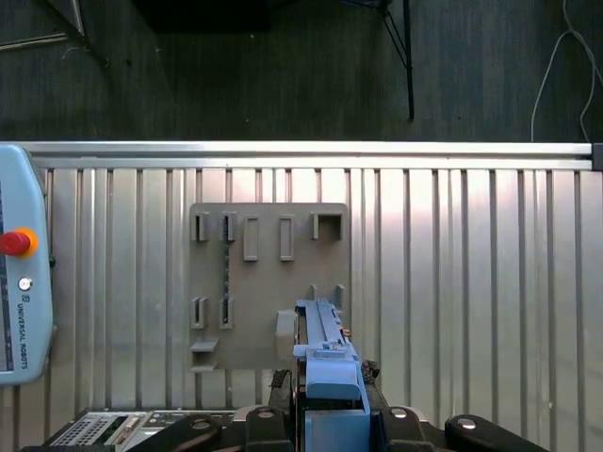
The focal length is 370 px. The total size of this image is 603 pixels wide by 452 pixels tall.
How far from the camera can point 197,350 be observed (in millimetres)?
447

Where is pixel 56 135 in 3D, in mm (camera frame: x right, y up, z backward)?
(-861, 334, -1292)

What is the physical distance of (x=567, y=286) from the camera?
1.663ft

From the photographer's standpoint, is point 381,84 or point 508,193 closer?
point 508,193

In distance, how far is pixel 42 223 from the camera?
45.0 centimetres

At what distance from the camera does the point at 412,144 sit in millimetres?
504

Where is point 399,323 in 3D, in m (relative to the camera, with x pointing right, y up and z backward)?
(0.132, -0.125, -0.499)

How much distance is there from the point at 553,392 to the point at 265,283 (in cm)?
42.0

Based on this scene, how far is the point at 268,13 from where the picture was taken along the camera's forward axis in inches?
48.92

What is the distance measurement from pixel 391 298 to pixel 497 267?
15.3 centimetres

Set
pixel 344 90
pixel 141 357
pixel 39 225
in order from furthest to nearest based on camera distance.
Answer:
pixel 344 90 > pixel 141 357 > pixel 39 225

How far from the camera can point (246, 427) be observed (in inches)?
3.99

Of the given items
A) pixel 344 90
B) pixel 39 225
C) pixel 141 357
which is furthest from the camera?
pixel 344 90

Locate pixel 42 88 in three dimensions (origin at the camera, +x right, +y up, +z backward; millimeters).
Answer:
(-911, 497, -1295)

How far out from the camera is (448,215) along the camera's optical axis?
0.51 meters

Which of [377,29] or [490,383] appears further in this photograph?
[377,29]

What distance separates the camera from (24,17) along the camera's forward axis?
1.31 meters

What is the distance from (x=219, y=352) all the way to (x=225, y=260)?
12.1 cm

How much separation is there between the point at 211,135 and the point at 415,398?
1.09 metres

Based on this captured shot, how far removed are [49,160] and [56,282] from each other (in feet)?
0.53

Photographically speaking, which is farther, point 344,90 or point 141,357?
point 344,90

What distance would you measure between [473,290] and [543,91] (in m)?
1.23

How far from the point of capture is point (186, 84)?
4.287 ft
